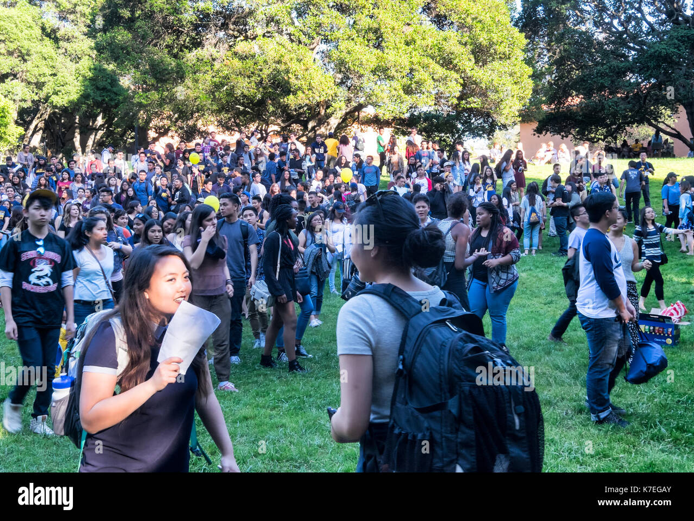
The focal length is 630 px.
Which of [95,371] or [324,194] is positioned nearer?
[95,371]

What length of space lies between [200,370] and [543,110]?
101 ft

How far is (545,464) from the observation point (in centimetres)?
468

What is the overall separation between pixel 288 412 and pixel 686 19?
28.2m

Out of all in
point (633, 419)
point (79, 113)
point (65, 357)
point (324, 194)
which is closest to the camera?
point (65, 357)

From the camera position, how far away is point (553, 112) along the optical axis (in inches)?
1196

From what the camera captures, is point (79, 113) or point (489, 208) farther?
point (79, 113)

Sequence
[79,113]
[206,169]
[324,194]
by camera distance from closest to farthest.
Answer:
1. [324,194]
2. [206,169]
3. [79,113]

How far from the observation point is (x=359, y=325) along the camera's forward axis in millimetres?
2092

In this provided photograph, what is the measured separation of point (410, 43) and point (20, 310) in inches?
913

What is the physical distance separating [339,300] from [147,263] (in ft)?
28.9

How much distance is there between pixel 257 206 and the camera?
1070 centimetres

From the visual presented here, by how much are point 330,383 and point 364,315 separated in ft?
15.6

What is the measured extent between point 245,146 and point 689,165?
16.1m

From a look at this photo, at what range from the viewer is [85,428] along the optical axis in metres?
2.22

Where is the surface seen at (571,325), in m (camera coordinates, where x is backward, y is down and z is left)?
(-9.04, 0.93, -3.23)

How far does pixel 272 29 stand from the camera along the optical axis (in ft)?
86.0

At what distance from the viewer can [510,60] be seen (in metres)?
27.7

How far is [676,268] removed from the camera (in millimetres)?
12353

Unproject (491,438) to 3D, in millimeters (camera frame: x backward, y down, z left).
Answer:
(-1928, 547, -442)

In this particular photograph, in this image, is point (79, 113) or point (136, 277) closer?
point (136, 277)

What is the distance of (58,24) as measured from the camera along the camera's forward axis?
3130 centimetres

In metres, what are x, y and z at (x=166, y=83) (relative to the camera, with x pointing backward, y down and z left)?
(-27.88, -7.85, 8.00)
